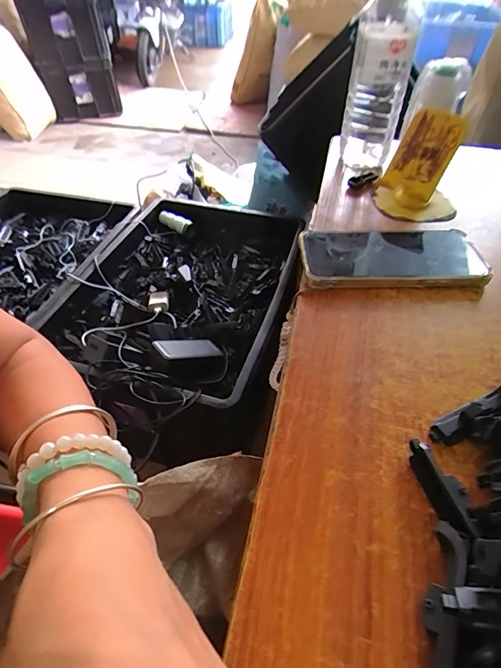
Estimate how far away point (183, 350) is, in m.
0.69
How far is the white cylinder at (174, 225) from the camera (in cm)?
105.4
